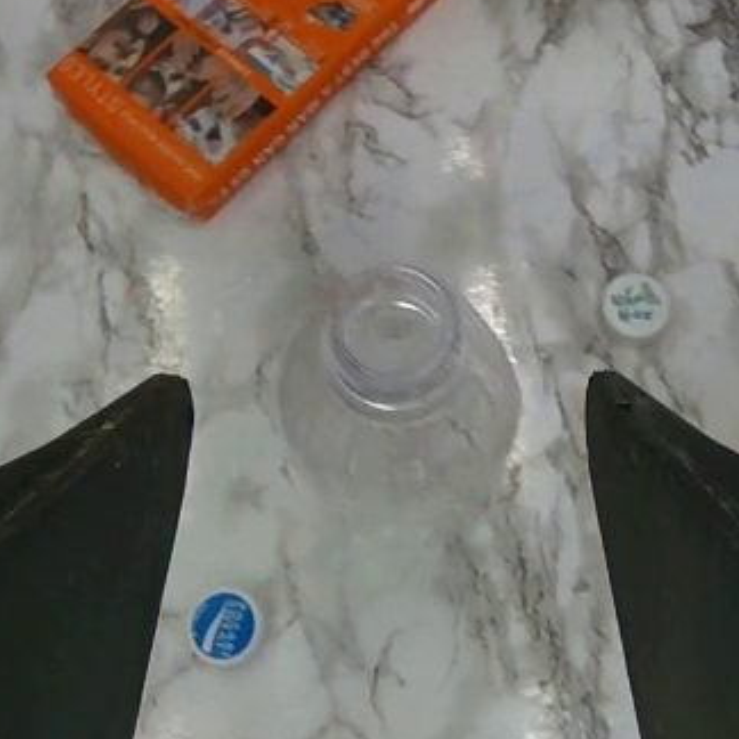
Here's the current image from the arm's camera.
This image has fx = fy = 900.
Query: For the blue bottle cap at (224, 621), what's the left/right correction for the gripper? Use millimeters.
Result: left: 69 mm
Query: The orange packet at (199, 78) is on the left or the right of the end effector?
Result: left
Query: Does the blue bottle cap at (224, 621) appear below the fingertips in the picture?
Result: yes
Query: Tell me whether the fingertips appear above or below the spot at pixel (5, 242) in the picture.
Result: below
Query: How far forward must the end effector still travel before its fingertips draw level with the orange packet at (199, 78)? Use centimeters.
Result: 25.2 cm
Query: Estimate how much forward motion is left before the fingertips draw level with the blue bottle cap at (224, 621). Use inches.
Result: 1.5 in
